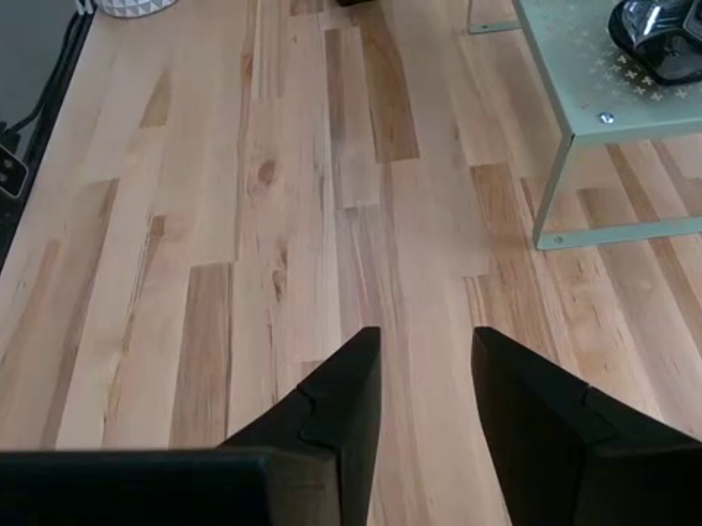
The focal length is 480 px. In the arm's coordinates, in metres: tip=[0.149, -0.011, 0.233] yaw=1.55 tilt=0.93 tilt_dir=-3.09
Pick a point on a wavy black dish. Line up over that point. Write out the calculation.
Wavy black dish: pixel (692, 38)
Where the gripper would land: (440, 486)
Offset right in the picture ≈ 0.168 m
Offset up in the picture ≈ 0.228 m
Picture right, in the arm's axes = (cos(yaw), sin(yaw)) = (cos(1.55), sin(1.55)) = (0.021, 1.000)
Picture up, in the arm's axes = (-sin(yaw), cos(yaw)) = (-1.000, 0.021)
Move = offset right * picture right + offset up * picture up = 0.168 * (0.021, 1.000) + 0.228 * (-1.000, 0.021) = (-0.224, 0.173) m
Target = tip + move = (0.149, -0.011) + (-0.224, 0.173) = (-0.075, 0.162) m
Length of the move = sqrt((-0.224)^2 + 0.173^2) = 0.283 m
Lined up before the move (within 0.02 m)? 0.283 >= 0.02, so no
